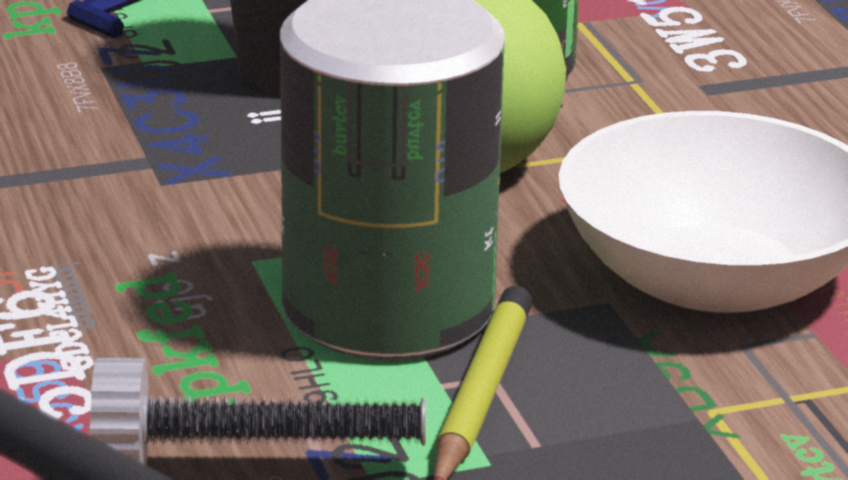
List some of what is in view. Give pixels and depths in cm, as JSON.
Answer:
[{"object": "bowl", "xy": [712, 207], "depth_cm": 96.6}, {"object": "marker", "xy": [481, 380], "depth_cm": 85.2}]

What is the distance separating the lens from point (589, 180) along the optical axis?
37.19 inches

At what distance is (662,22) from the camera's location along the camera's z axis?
1.131m

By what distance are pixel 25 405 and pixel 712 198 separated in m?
0.615

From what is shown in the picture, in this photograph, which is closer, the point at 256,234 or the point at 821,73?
the point at 256,234

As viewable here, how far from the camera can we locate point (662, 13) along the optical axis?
1139 millimetres

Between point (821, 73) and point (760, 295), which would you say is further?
point (821, 73)

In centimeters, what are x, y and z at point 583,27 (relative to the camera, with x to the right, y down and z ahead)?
(6.9, -9.2, 112.4)

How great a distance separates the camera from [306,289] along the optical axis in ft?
2.884

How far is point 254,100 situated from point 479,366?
0.774 ft

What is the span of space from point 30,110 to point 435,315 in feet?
0.808

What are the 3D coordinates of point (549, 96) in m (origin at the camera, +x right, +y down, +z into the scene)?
(0.047, -0.053, 0.971)

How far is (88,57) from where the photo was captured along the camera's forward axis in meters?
1.088

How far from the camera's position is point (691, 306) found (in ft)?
2.955

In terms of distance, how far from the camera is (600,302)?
36.21 inches

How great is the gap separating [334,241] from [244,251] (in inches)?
3.64

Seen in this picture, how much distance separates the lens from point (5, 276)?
928 millimetres
